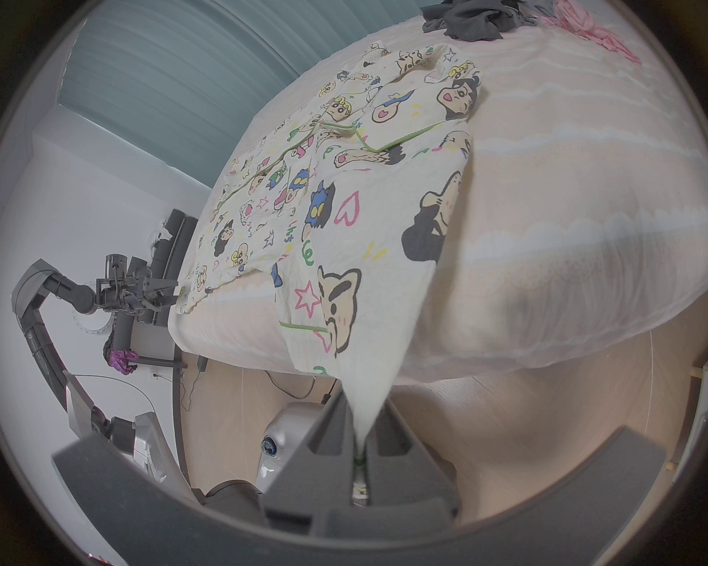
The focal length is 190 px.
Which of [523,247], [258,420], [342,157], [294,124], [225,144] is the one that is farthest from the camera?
[225,144]

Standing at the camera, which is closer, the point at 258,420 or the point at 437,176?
the point at 437,176

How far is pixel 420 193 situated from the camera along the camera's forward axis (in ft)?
0.264

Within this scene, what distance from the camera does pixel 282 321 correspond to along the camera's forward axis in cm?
15.3

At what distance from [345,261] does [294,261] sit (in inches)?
3.26

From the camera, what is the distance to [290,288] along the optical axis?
0.152 meters

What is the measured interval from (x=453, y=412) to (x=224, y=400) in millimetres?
1196

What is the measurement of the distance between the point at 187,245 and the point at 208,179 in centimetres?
88.6

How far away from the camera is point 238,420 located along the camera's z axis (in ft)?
2.538

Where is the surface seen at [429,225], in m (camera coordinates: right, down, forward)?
(0.030, -0.023, 0.072)

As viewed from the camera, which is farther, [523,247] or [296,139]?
[296,139]

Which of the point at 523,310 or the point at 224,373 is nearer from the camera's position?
the point at 523,310

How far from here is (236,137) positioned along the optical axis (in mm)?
1381

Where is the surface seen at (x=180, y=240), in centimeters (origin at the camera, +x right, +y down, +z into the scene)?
(-180.7, -44.7, 153.4)

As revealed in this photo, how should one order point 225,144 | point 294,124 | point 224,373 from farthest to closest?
1. point 225,144
2. point 224,373
3. point 294,124

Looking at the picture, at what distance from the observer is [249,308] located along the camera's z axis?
19.1 cm

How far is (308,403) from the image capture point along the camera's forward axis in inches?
15.36

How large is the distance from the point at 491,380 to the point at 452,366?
422mm

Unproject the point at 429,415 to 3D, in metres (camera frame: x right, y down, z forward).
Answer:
(0.200, 0.351, 0.425)

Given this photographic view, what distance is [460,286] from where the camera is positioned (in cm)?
9.5

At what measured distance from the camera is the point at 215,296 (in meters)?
0.253

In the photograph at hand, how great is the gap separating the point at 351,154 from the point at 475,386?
0.549 meters

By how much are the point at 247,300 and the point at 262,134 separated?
60.2 centimetres
